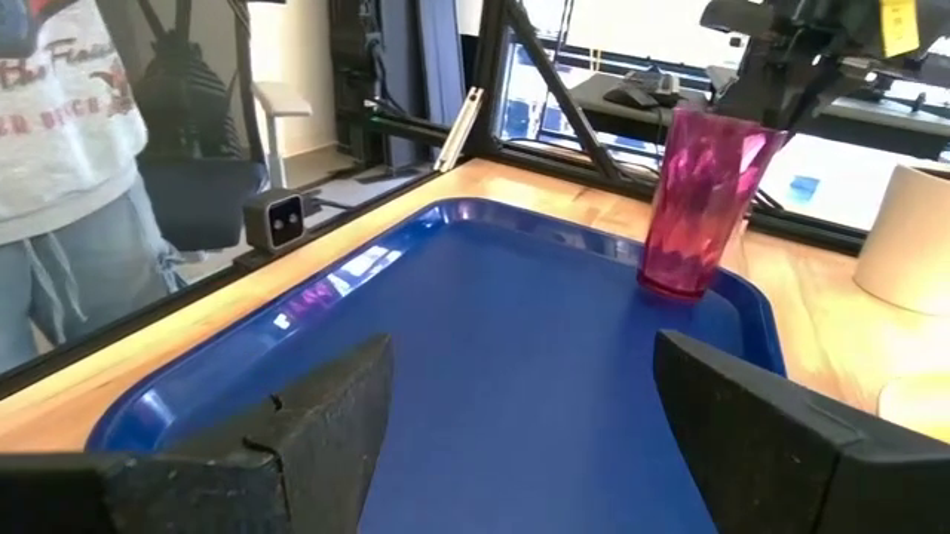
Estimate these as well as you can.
(1) If the gripper needs to retreat from the cup, does it go right or left from the camera's viewpoint?
Solution: Left
(2) If the arm reached for the image centre instead of the cup, which way would it be off from the cup, left or right?
Solution: Left
